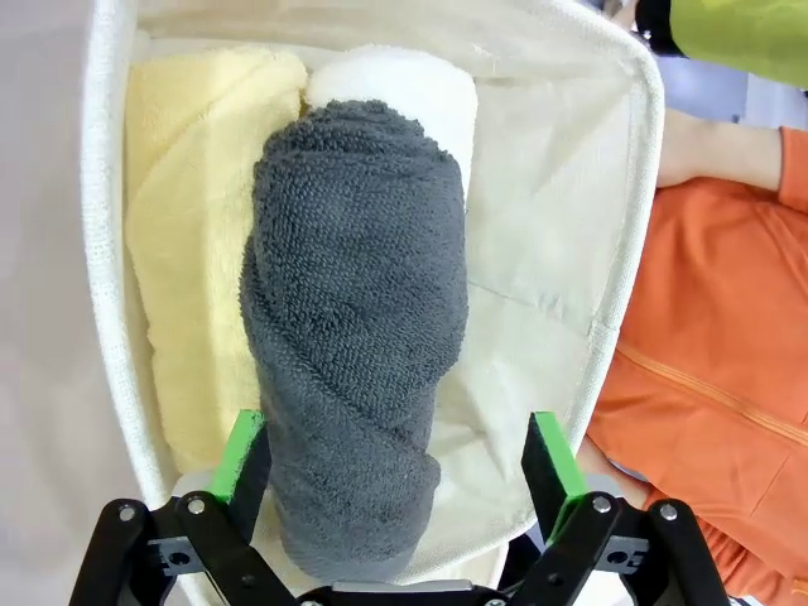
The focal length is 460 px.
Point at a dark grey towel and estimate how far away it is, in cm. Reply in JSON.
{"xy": [355, 306], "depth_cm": 13.8}
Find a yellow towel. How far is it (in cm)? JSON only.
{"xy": [203, 112], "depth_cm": 14.5}
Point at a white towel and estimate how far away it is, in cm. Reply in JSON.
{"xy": [431, 91], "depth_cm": 18.1}
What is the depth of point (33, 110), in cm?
15.8
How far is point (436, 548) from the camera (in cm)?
25.3
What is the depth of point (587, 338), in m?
0.240
